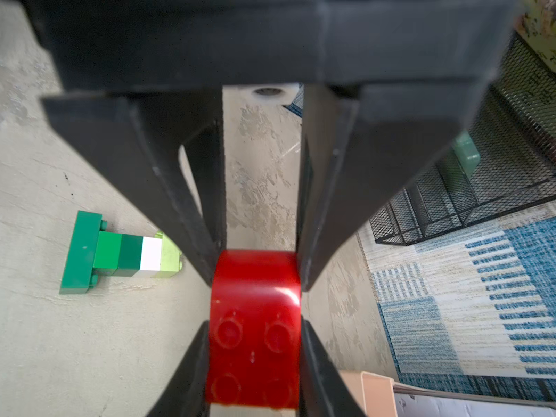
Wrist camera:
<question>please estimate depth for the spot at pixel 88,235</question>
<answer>Estimated at 191 millimetres.</answer>
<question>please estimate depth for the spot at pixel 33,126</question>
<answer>Estimated at 215 millimetres.</answer>
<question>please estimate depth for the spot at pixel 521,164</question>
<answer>Estimated at 441 millimetres.</answer>
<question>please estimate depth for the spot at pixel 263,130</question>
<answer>Estimated at 514 millimetres.</answer>
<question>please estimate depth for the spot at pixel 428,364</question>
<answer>Estimated at 512 millimetres.</answer>
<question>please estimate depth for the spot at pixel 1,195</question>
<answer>Estimated at 181 millimetres.</answer>
